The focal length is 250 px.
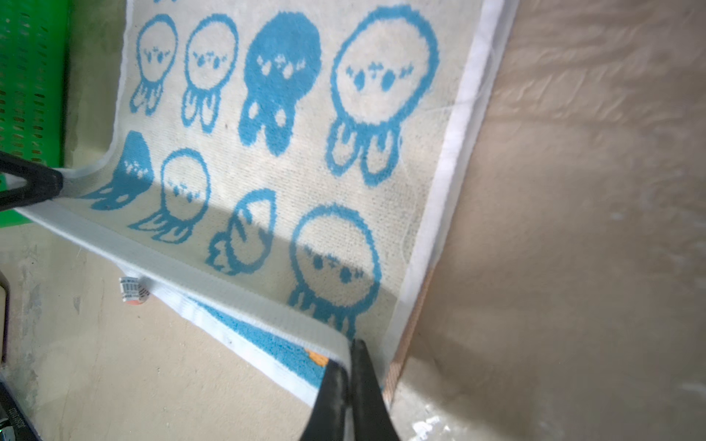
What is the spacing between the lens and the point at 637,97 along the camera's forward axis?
0.08m

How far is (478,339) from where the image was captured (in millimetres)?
97

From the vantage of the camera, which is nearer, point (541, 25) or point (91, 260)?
point (541, 25)

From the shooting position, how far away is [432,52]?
0.10 meters

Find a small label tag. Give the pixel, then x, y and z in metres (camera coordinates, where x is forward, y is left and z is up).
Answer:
(131,291), at (0.187, 0.164, -0.053)

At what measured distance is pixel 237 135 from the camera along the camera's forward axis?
144 millimetres

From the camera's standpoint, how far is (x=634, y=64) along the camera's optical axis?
78 millimetres

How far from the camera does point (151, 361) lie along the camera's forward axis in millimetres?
192

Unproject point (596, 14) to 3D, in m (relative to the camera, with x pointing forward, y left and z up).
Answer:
(0.082, -0.082, 0.063)

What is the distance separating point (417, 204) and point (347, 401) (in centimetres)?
7.0

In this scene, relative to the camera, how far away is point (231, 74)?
0.15 m

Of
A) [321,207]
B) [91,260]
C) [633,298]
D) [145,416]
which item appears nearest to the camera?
[633,298]

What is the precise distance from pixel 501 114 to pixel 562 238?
47 millimetres

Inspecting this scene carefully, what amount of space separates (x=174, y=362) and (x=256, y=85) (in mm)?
188

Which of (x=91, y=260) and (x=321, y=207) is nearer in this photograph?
(x=321, y=207)

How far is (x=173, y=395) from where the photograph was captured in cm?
18.0

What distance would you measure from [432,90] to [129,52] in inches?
9.44

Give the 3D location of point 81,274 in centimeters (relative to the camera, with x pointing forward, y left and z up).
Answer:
(24.6, 26.6, -5.4)
